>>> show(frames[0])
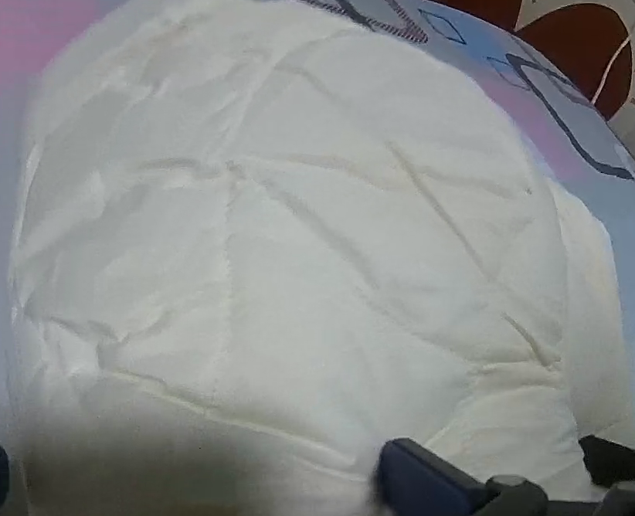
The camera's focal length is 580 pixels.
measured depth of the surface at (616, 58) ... 111.9 cm
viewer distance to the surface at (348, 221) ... 15.3 cm
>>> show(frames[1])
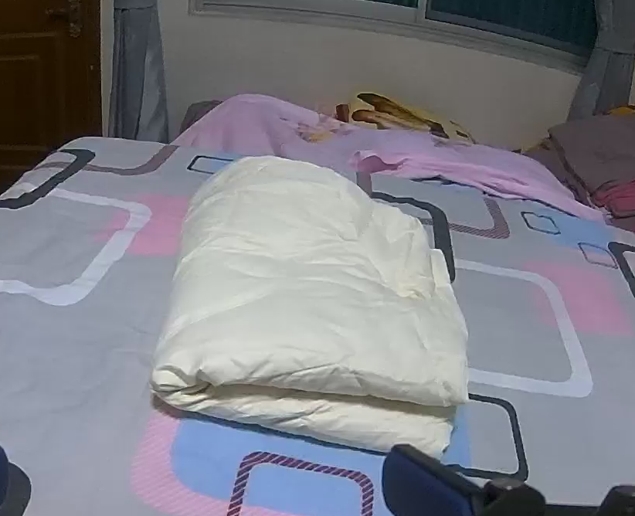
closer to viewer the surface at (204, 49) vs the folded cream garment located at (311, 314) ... the folded cream garment located at (311, 314)
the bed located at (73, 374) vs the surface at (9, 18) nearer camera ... the bed located at (73, 374)
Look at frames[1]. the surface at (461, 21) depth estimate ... 214.6 cm
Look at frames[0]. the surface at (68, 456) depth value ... 12.0 cm
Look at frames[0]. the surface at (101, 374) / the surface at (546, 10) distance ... 144.6 cm
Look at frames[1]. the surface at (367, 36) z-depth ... 212.9 cm
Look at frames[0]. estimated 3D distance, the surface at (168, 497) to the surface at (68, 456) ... 2.7 cm
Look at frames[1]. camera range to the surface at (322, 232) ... 54.9 cm
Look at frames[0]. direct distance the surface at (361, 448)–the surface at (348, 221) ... 5.8 cm
